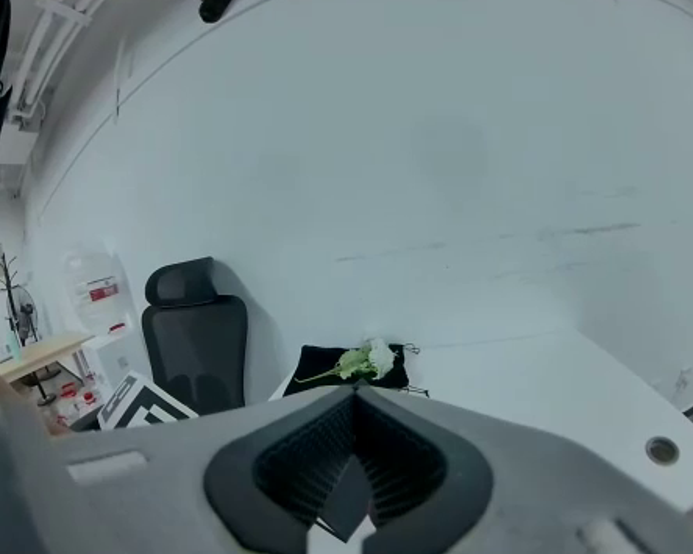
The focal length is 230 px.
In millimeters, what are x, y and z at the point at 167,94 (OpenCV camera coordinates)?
(-842, -843, 778)

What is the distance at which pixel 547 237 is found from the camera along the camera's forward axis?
1.765 feet

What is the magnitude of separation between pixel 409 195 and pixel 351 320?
16.26 inches

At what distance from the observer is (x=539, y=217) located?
53.5cm

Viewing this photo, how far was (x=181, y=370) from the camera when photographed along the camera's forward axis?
0.80 m

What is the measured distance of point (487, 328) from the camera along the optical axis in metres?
0.63

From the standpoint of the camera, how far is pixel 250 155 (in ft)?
2.38

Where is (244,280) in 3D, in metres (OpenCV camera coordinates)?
(-0.369, 0.012, 0.819)

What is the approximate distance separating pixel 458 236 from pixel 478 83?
46.0 cm

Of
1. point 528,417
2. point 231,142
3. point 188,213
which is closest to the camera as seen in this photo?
point 528,417

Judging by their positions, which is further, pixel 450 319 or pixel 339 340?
pixel 339 340

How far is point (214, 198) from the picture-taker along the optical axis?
793mm

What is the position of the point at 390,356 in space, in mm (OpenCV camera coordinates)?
(114, 206, 586)

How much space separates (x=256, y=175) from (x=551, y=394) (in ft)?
3.29

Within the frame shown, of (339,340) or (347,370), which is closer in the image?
(347,370)

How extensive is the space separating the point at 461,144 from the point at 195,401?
124.3cm

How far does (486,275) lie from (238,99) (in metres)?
1.03

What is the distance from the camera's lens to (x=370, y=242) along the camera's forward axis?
0.68 meters

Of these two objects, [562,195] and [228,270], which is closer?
[562,195]

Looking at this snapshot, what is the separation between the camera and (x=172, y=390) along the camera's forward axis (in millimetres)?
783

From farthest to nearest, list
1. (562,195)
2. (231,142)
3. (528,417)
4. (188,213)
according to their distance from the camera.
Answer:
(188,213) → (231,142) → (562,195) → (528,417)

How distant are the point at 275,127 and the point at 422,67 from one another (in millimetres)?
493

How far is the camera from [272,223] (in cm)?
74.8
